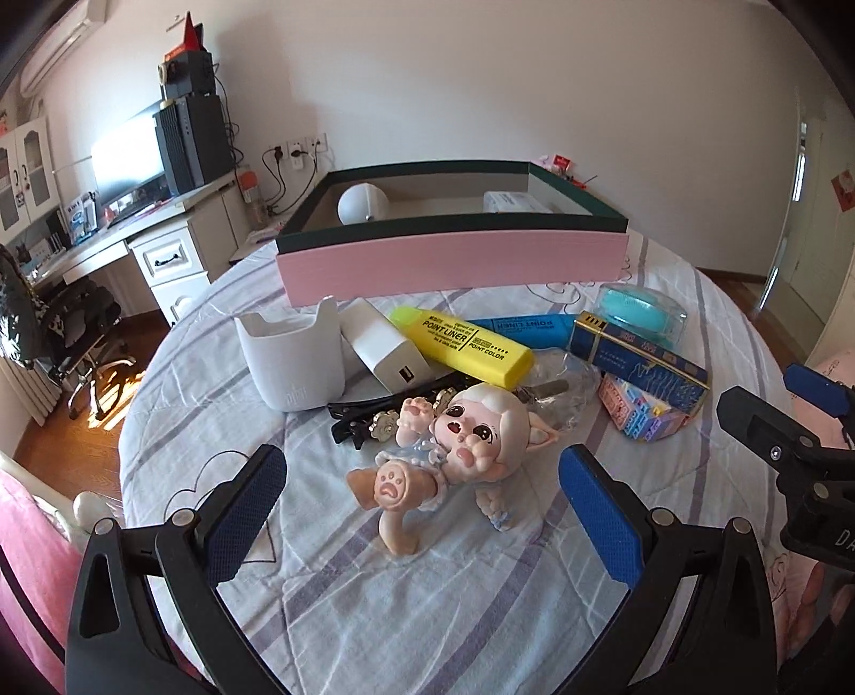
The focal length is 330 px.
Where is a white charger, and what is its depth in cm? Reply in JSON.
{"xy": [385, 358], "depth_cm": 14.7}
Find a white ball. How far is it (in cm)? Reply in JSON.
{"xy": [360, 203], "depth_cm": 23.7}
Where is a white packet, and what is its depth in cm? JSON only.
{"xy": [514, 203], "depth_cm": 30.2}
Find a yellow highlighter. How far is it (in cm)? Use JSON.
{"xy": [463, 345], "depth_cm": 15.7}
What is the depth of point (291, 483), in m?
0.134
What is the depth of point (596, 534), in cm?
7.4
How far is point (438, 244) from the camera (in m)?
0.225
